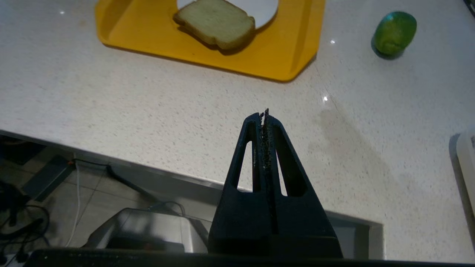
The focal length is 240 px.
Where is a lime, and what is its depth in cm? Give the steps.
Location: (396, 28)
Edge pixels: (378, 25), (411, 41)
Span in pixels = √((411 − 378)² + (41 − 25)²) = 37 px
Real span ≈ 6.1 cm
Distance = focal length × real span / span in pixels = 240 × 6.1 / 37 = 39.6 cm
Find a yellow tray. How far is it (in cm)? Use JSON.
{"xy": [136, 26], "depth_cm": 46.1}
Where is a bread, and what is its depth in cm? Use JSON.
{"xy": [220, 23], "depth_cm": 41.9}
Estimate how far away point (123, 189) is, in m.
1.211
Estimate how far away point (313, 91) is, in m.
0.414
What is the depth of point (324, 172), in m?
0.347
